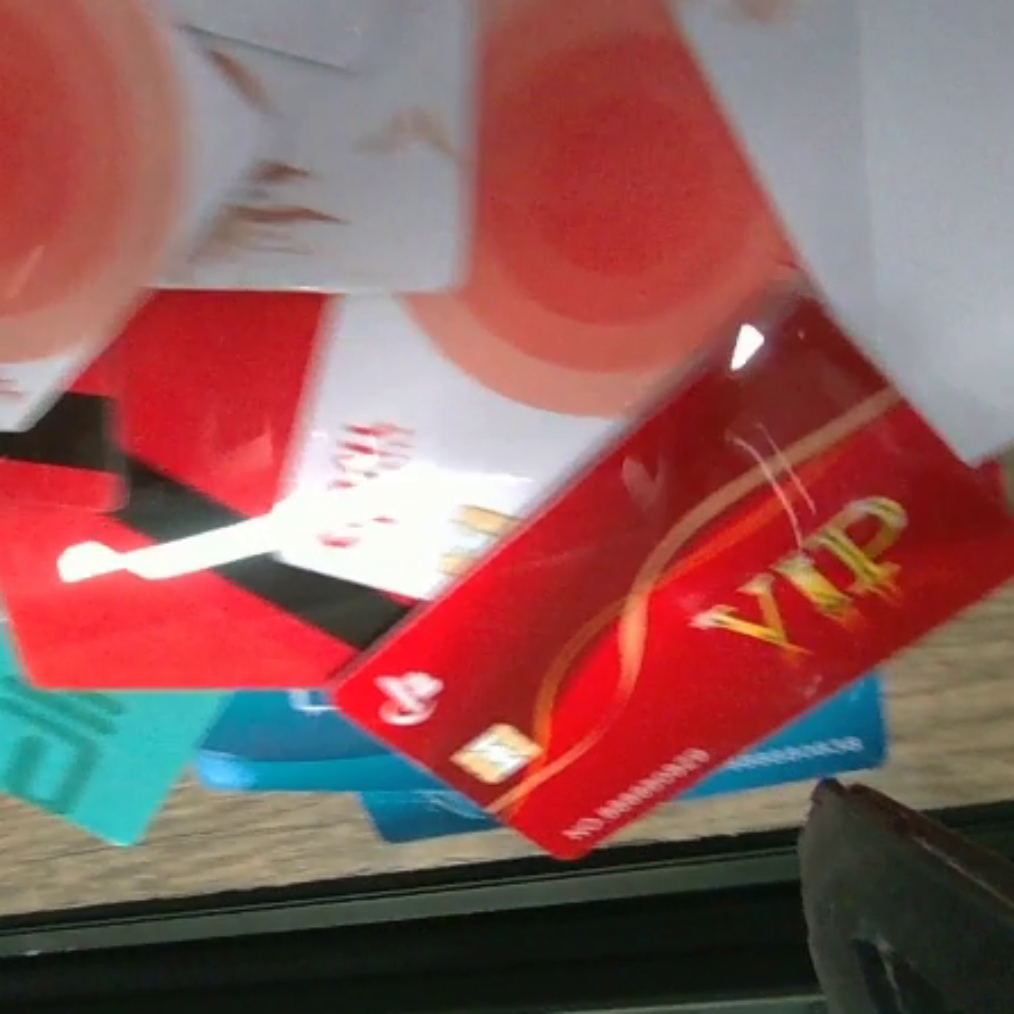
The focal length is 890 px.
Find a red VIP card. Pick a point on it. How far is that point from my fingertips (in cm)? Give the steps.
Where the fingertips would meet: at (392, 838), depth ≈ 9.5 cm
Red VIP card: at (783, 528), depth ≈ 11.7 cm
Forward = object depth − fingertip depth = 11.7 − 9.5 = 2.2 cm
Right of the fingertips ≈ 5.2 cm
Down from the fingertips ≈ -3.3 cm
Total distance = √(forward² + right² + down²) = √(2.2² + 5.2² + (-3.3)²) = 6.5 cm
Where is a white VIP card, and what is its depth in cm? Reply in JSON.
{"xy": [455, 460], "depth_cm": 11.6}
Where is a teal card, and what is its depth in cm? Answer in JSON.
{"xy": [96, 758], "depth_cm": 15.8}
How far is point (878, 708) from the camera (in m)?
0.134
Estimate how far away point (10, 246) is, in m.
0.106
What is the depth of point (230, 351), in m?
0.112
